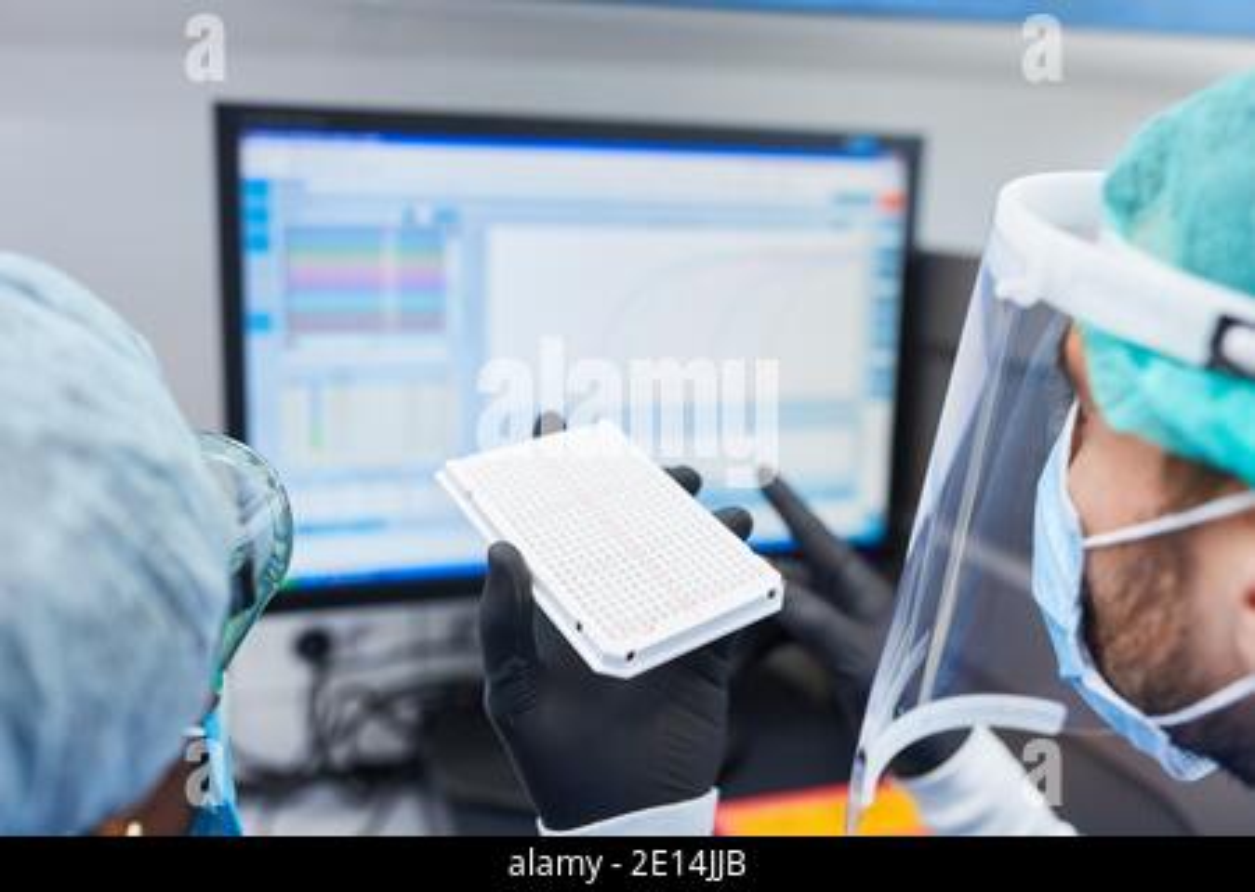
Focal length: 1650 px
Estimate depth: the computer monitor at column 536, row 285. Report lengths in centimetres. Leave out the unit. 128.9
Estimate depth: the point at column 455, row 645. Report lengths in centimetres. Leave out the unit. 142.8
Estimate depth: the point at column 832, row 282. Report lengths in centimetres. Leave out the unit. 136.9
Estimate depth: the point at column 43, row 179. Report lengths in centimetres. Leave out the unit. 120.9
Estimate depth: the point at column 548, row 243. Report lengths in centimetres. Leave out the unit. 128.6
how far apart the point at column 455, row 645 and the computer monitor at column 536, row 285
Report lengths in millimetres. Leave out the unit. 337
